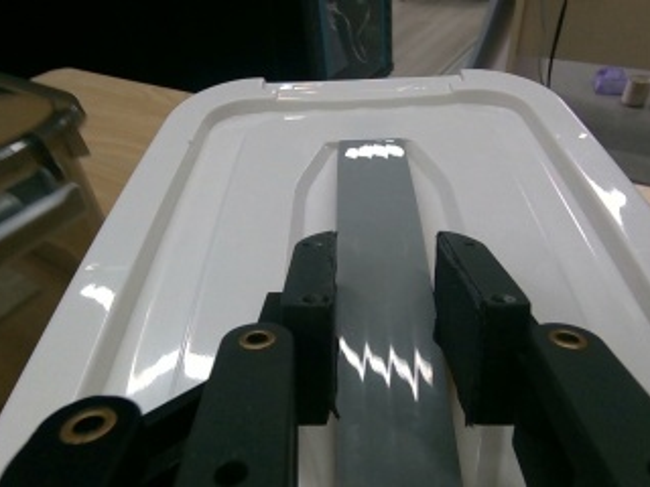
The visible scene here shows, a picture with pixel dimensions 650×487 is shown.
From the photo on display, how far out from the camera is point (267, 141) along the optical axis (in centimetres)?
19.0

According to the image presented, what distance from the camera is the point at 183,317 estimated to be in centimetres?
11.9

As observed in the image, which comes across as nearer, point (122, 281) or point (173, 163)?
point (122, 281)

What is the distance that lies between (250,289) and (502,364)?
0.245ft

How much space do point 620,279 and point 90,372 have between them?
13.5 cm

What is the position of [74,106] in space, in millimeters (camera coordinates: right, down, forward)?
(-114, -62, 206)

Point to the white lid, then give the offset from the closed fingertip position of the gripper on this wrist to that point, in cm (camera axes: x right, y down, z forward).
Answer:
[228, 252], offset (-4.6, -0.4, 3.1)

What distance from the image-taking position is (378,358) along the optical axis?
0.299 ft

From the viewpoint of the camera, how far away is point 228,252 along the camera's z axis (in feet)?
0.468

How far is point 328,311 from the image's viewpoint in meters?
0.074

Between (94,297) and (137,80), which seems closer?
(94,297)

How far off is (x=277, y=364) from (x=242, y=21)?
1484mm

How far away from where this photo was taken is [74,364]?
10.3 cm

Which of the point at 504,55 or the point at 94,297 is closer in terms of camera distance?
the point at 94,297

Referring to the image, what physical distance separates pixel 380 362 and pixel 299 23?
1.491 m

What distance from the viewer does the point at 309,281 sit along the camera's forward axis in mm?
80

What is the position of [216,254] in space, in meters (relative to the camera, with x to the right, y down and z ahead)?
(-0.034, 0.004, 0.143)

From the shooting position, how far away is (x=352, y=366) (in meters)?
0.091
